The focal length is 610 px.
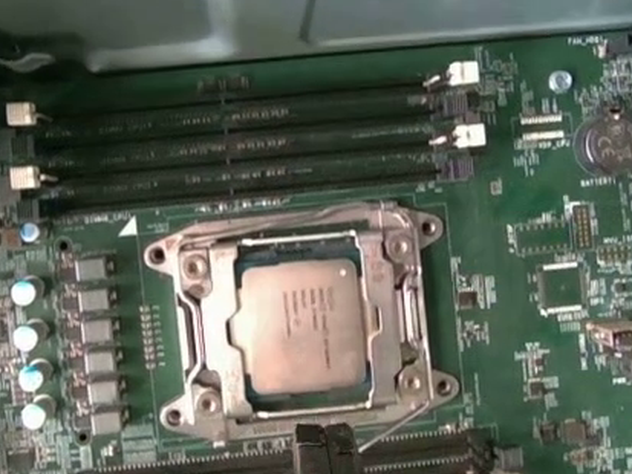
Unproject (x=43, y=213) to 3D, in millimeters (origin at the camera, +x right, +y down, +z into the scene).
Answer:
(-87, -7, 187)

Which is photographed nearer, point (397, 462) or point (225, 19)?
point (225, 19)

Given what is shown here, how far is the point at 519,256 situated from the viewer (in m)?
0.218

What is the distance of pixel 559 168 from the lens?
21.8cm

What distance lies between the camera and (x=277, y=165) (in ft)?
0.677

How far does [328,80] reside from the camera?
0.684 ft

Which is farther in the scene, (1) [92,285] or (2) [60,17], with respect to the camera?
(1) [92,285]

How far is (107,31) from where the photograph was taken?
0.175 m

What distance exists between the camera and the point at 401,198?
0.213 meters

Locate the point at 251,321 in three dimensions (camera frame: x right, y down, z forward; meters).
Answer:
(-0.022, 0.028, 0.203)

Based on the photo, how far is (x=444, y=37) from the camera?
206 mm

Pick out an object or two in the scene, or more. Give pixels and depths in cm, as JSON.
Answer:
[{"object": "cover", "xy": [222, 343], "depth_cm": 20.4}]

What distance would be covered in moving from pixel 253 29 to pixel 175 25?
0.91 inches

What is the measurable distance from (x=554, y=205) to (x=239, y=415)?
13.2cm

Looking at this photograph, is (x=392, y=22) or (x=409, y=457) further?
(x=409, y=457)

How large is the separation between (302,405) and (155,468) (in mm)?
54

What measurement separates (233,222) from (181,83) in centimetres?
5.1

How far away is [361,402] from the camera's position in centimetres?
21.0
